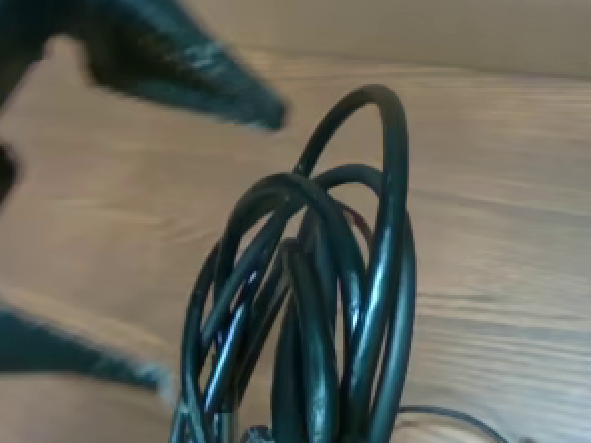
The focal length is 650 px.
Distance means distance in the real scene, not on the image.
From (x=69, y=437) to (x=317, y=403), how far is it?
23.94 inches

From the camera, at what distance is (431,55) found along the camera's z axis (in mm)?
713

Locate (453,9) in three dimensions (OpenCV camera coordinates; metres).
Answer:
(0.159, -0.213, 0.645)

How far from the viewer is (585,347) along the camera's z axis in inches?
20.48

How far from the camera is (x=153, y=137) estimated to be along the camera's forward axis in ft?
2.639

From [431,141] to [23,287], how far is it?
0.483 m

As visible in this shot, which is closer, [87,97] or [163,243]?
[163,243]

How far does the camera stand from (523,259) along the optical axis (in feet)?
1.889

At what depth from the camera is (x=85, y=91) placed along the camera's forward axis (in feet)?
2.929

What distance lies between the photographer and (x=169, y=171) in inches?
30.24

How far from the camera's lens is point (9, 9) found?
167mm

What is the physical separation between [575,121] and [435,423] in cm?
32.8

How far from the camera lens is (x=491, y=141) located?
651 millimetres

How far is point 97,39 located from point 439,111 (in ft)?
1.771

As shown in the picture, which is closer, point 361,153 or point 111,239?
point 361,153

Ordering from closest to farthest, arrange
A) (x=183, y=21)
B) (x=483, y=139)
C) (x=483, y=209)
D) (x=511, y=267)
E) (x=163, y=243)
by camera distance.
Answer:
1. (x=183, y=21)
2. (x=511, y=267)
3. (x=483, y=209)
4. (x=483, y=139)
5. (x=163, y=243)

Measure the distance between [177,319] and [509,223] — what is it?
33.8 cm

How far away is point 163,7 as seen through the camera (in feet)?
0.589

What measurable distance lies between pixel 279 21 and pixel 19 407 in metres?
0.508

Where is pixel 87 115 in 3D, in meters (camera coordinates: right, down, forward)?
(-0.273, -0.139, 0.866)

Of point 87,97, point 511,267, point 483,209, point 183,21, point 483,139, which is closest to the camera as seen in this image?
point 183,21

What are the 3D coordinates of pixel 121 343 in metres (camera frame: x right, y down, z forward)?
(-0.176, 0.124, 0.666)

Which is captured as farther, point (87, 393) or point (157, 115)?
point (157, 115)
